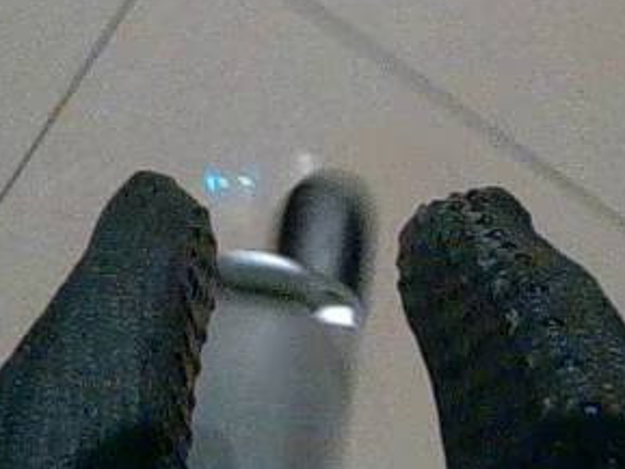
What's the camera's distance to the spot at pixel (472, 357)?
0.08 m
Which has more distance from the camera: the spot at pixel (476, 312) or the spot at pixel (606, 145)?
The spot at pixel (606, 145)
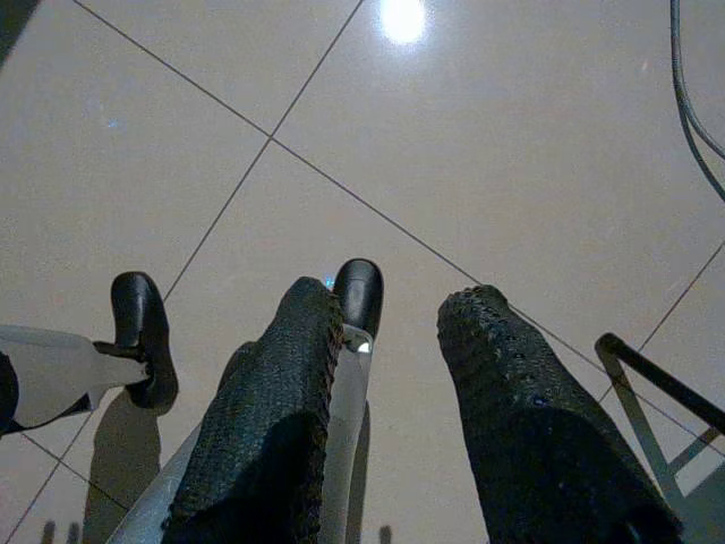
What's the camera's distance to the spot at pixel (674, 283)?
0.63 m
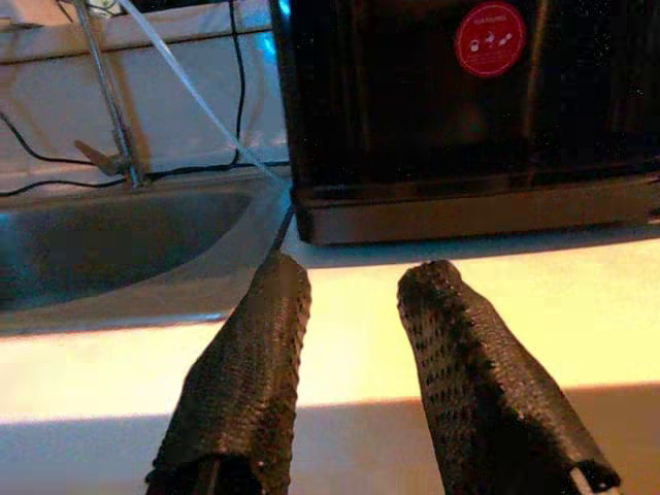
What's the camera's distance to the spot at pixel (93, 331)?
0.21 m
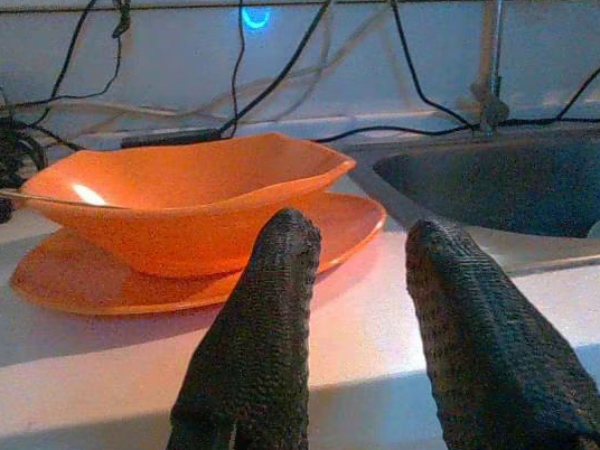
What's the camera's distance to the spot at pixel (0, 243)?
0.34 m
